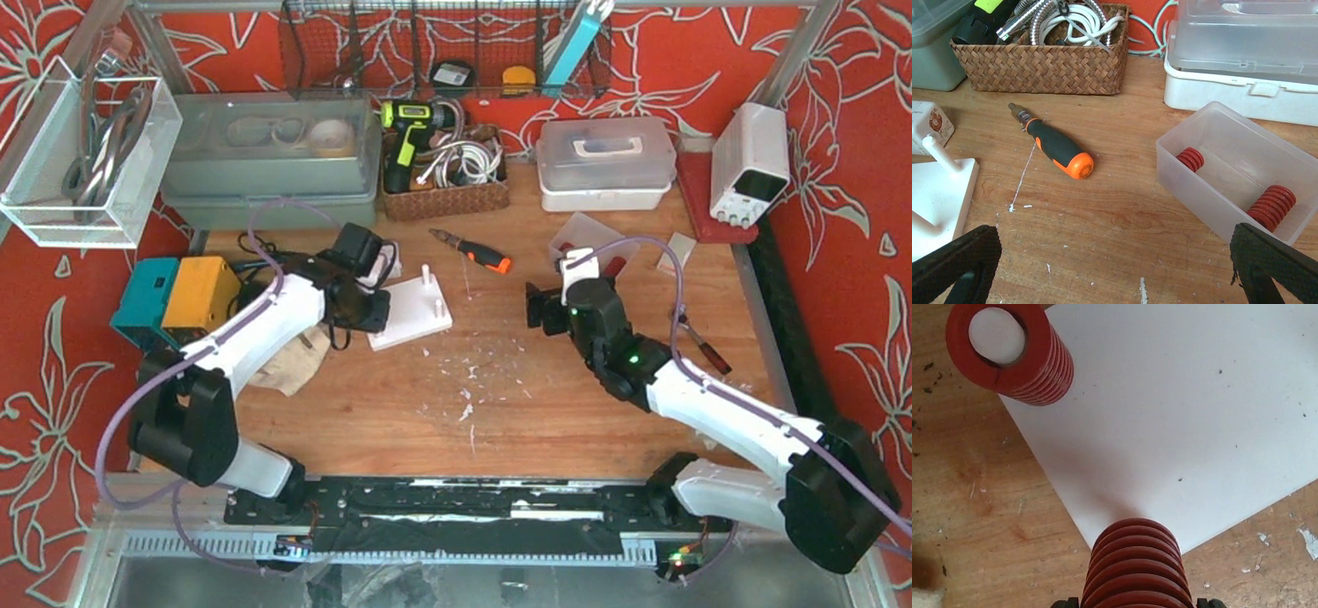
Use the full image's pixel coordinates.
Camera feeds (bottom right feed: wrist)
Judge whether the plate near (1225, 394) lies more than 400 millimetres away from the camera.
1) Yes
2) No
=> 2)
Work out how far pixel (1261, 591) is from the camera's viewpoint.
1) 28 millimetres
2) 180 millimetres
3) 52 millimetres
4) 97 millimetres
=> 2)
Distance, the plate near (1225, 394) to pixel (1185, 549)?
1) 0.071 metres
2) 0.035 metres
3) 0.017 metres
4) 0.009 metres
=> 1)
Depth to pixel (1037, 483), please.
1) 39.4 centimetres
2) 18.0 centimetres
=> 2)
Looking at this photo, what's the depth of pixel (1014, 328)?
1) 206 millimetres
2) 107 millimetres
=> 2)
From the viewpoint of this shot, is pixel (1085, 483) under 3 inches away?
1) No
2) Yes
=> 1)
